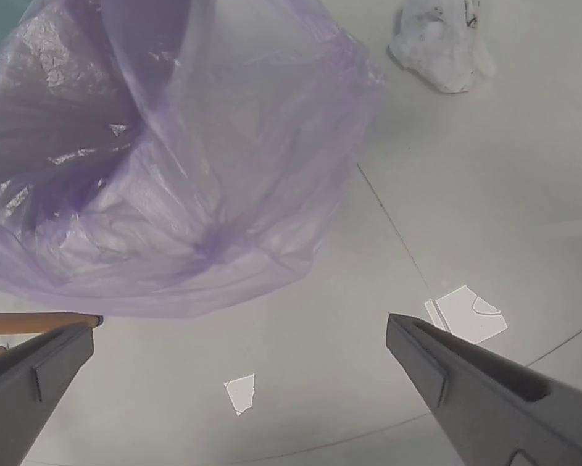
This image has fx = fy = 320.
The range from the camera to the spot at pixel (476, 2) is 21.1 centimeters.
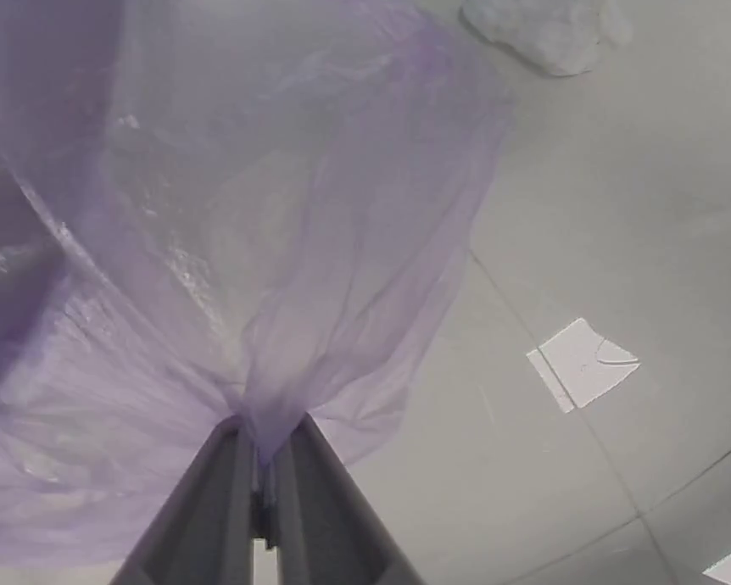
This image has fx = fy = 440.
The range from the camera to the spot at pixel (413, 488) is 30.1 centimeters.
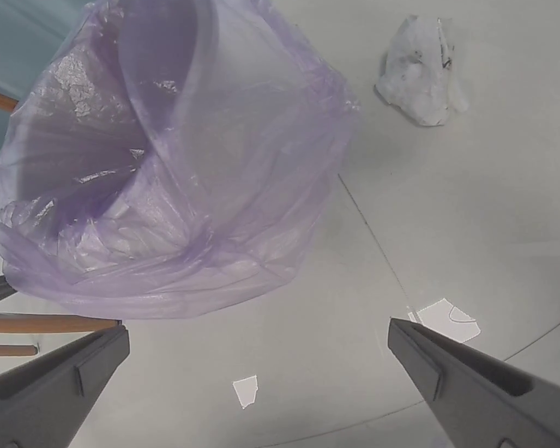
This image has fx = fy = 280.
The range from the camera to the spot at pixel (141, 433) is 38.1 centimeters.
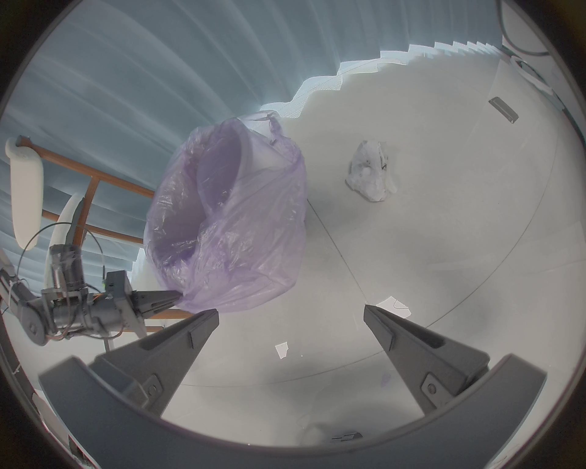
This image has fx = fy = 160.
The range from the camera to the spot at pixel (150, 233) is 17.7 centimeters.
